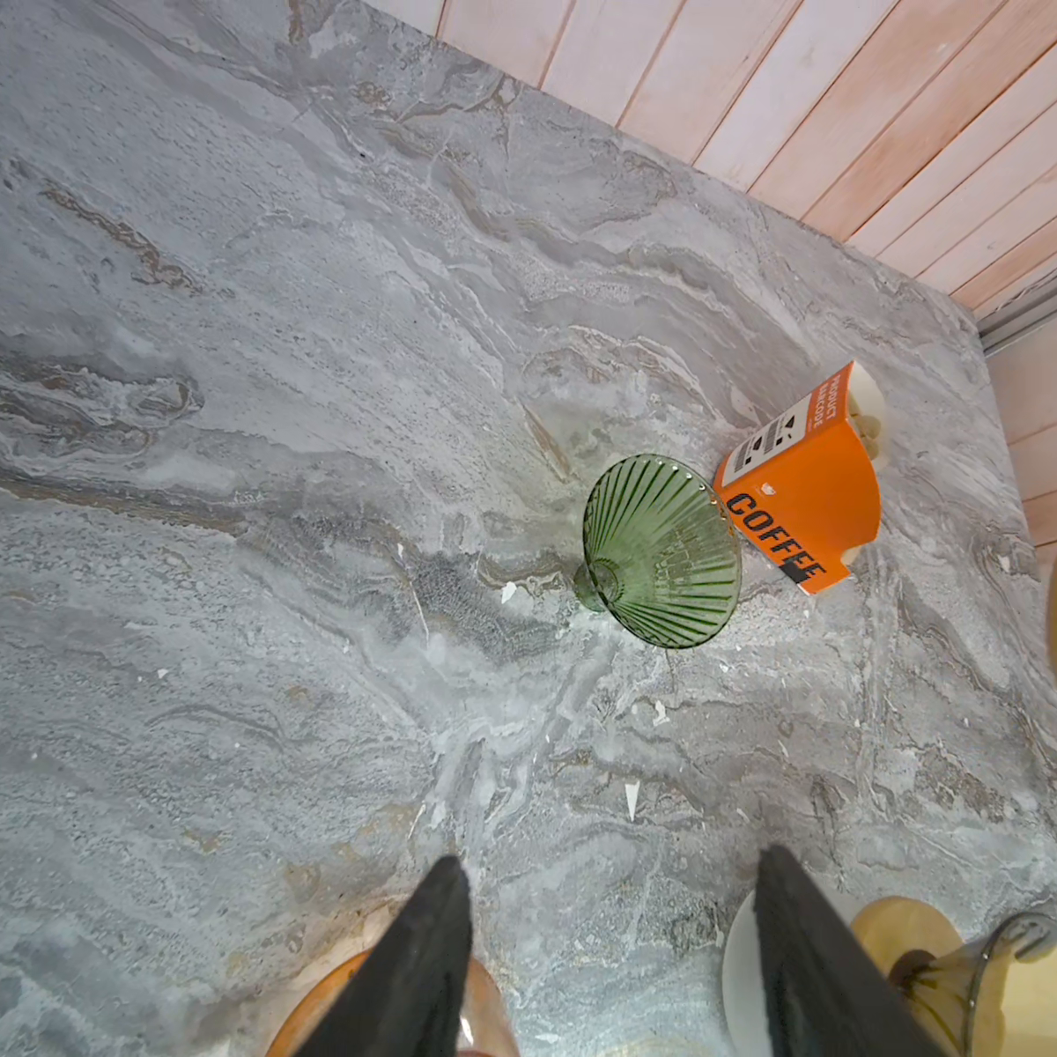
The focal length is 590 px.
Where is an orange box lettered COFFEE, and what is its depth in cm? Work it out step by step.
Pixel: (803, 498)
Opposite edges: (776, 417), (871, 542)
Span in the image = √((871 - 776)² + (542 - 417)²) = 157 px
True span ≈ 9.9 cm
Depth = focal length · true span / span in the image = 590 · 9.9 / 157 = 37.2 cm
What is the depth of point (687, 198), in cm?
51.4
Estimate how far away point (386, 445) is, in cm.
32.6
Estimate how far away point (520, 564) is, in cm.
34.7
